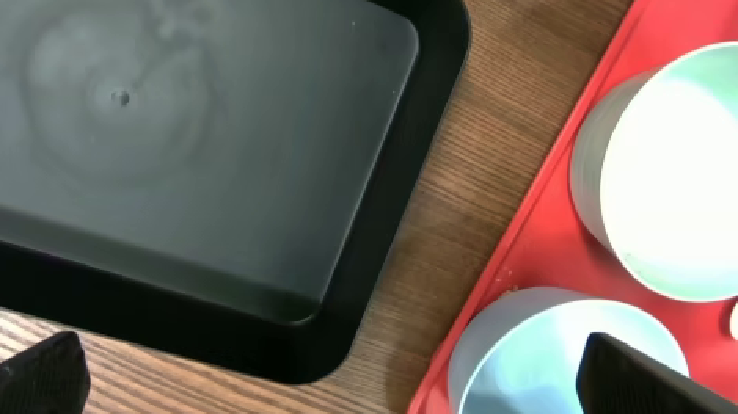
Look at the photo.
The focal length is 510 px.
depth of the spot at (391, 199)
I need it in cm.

23.4 cm

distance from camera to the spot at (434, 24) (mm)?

228 mm

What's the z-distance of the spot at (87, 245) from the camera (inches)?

9.3 in

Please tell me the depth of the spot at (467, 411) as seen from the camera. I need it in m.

0.291 m

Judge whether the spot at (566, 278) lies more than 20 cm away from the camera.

Yes

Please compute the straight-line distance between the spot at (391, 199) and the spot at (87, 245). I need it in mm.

147 mm

